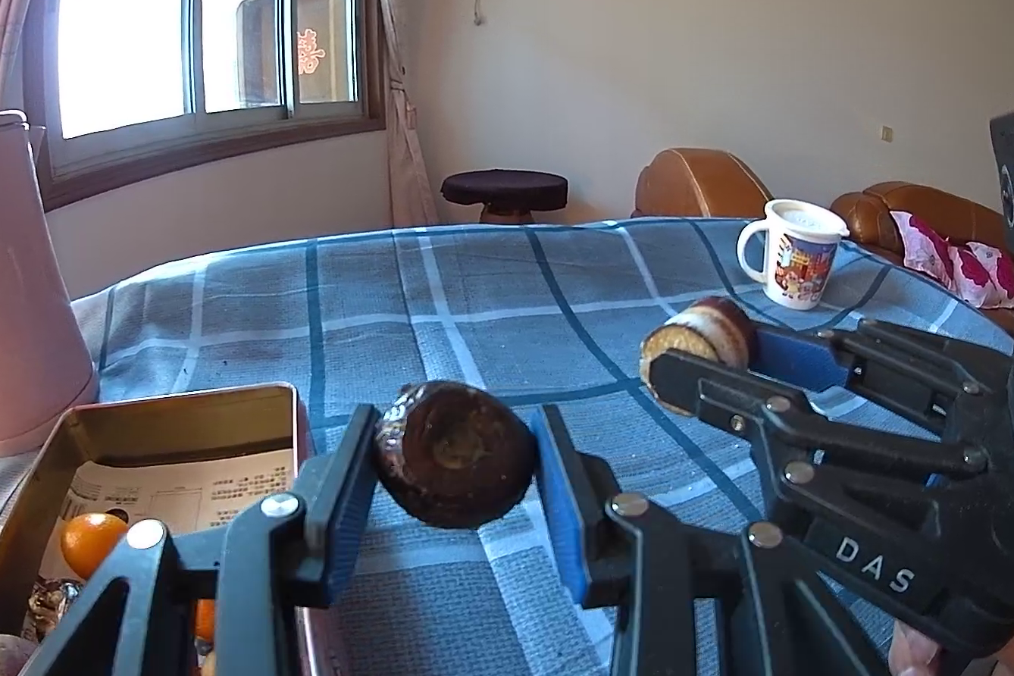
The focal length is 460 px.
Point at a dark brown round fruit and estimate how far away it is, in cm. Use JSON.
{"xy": [453, 452], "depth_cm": 10.0}
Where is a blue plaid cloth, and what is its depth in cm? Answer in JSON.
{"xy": [474, 661], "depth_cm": 13.1}
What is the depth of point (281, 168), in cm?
157.0
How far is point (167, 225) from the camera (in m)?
1.095
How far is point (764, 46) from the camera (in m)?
1.787
